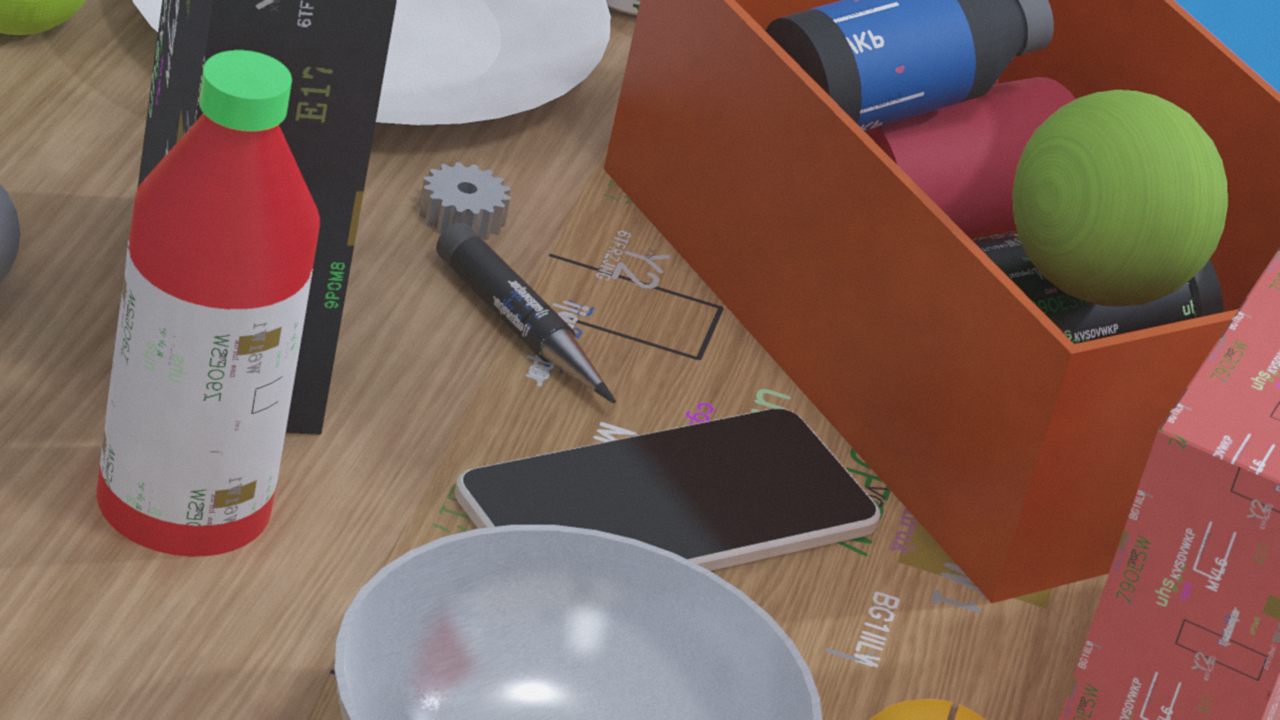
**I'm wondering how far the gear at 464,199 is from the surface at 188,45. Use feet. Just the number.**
0.7

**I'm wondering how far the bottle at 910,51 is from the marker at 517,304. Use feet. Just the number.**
0.6

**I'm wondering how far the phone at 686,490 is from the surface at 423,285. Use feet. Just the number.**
0.5

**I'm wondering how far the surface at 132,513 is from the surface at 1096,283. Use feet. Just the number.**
1.2

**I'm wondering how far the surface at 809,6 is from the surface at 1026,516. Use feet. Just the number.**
1.0

